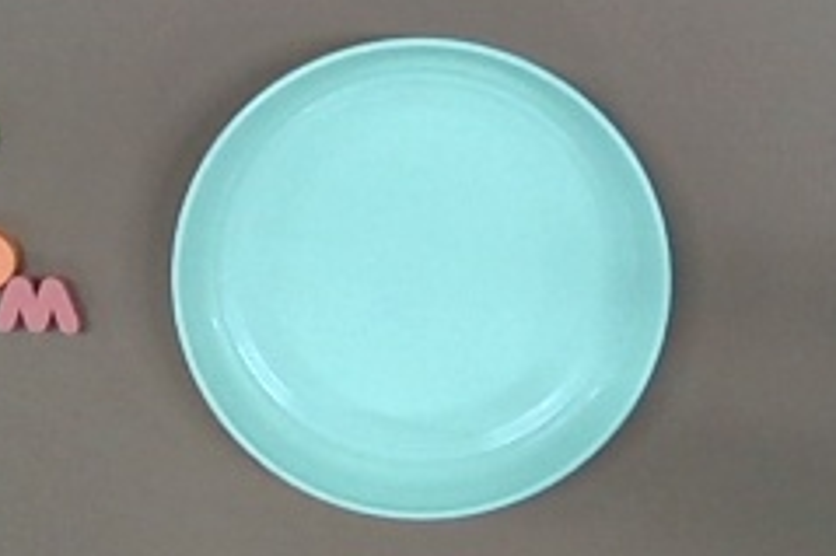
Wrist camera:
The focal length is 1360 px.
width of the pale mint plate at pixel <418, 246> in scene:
0.199 metres
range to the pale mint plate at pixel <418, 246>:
0.559 metres
